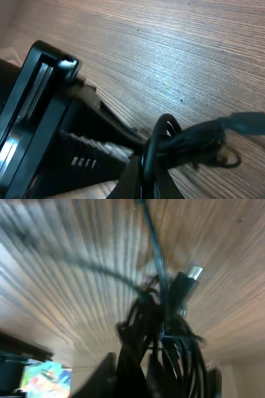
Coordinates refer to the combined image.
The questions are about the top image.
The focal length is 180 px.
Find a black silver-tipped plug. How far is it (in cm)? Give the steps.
Position in the image: (251, 122)
Edges: (252, 112), (252, 135)
Size in the image = 135 - 112 = 23 px
Real size ≈ 2.3 cm
Distance from the camera = focal length × real size / size in the image = 180 × 2.3 / 23 = 18.0 cm
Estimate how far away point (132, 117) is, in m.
0.25
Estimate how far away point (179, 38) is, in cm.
24.7
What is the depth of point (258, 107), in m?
0.18
